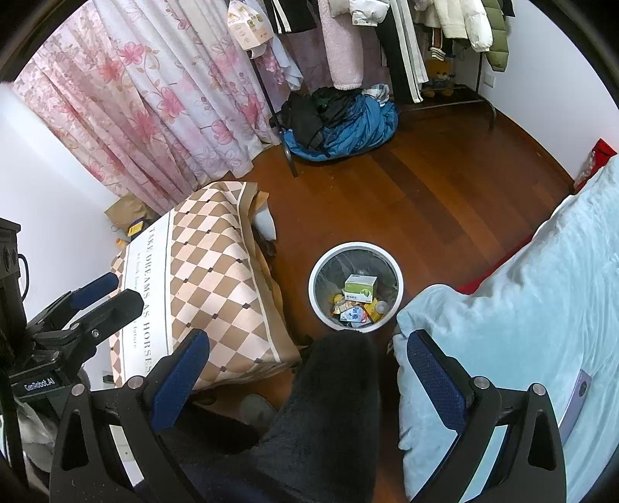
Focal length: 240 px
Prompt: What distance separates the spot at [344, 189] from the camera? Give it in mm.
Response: The camera is 1089 mm from the spot at [344, 189].

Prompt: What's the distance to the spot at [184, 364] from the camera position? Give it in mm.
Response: Somewhere near 86 mm.

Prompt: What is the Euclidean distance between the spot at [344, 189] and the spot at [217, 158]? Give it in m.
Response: Roughly 0.783 m in a straight line.

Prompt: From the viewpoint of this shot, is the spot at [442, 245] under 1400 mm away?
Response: Yes.

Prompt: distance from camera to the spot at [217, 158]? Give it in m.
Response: It's roughly 1.256 m from the lens.

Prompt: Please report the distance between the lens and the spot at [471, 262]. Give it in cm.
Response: 79.0 cm or so.

